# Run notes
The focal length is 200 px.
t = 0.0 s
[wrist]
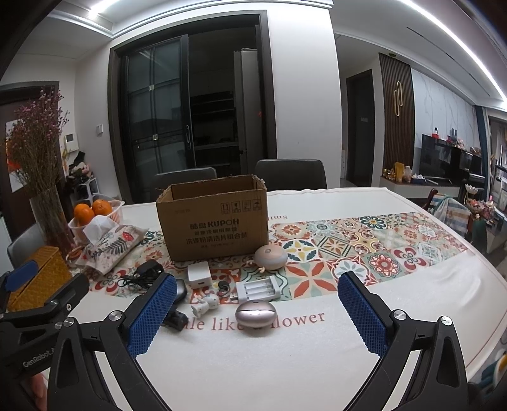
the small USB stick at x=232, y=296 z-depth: 32 cm
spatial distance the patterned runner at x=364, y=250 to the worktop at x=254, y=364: 36 cm
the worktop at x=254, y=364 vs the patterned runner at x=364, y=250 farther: The patterned runner
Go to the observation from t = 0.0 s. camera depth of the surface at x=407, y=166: 232 cm
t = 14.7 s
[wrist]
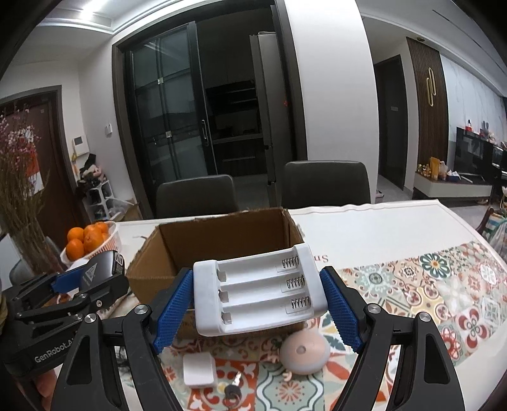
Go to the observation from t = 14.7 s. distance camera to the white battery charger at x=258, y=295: 11 cm
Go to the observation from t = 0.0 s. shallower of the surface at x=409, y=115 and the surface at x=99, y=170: The surface at x=99, y=170
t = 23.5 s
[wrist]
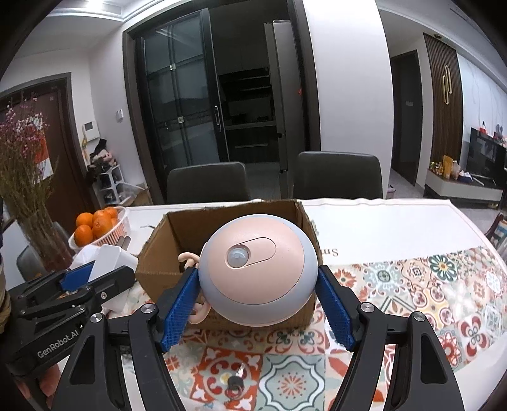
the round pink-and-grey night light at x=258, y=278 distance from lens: 9 cm
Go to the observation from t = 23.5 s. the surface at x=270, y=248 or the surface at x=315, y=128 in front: The surface at x=270, y=248
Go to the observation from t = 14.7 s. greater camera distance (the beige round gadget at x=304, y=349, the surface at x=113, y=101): The surface at x=113, y=101
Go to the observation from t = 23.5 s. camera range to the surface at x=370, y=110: 105 cm
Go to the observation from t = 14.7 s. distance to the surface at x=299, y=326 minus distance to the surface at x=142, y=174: -135 cm
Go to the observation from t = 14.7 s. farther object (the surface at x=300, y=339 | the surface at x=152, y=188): The surface at x=152, y=188
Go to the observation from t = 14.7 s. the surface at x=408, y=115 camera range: 179 cm
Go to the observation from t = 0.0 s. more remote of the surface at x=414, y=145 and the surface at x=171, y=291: The surface at x=414, y=145
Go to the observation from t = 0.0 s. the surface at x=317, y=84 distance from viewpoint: 130 cm
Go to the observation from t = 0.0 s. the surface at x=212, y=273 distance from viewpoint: 39 cm
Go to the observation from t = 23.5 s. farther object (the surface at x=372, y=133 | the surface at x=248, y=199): The surface at x=372, y=133
